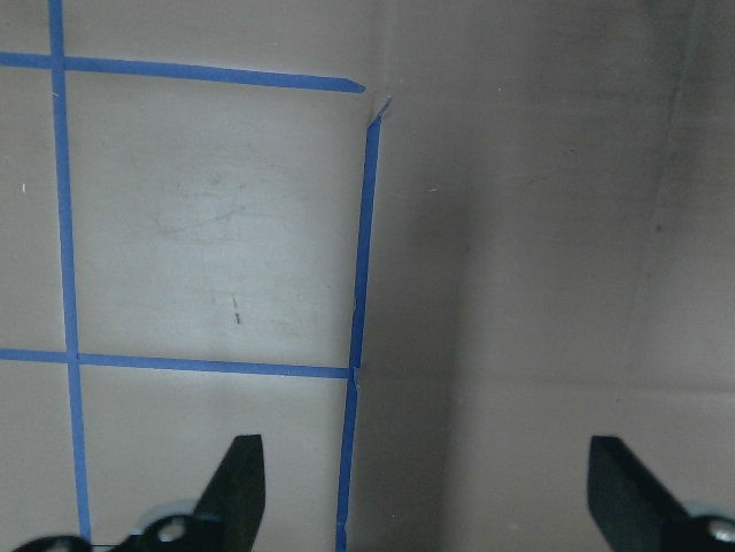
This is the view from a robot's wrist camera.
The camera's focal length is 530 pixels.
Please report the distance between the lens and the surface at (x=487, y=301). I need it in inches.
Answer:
The camera is 17.9 in from the surface at (x=487, y=301).
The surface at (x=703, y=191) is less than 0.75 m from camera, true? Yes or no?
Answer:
yes
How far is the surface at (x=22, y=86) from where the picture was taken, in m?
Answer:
0.401 m.
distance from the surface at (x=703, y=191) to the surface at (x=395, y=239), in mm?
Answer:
That's roughly 258 mm.
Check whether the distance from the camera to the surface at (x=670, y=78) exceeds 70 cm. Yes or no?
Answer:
no
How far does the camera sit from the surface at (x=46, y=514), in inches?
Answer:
The surface at (x=46, y=514) sits about 19.2 in away.
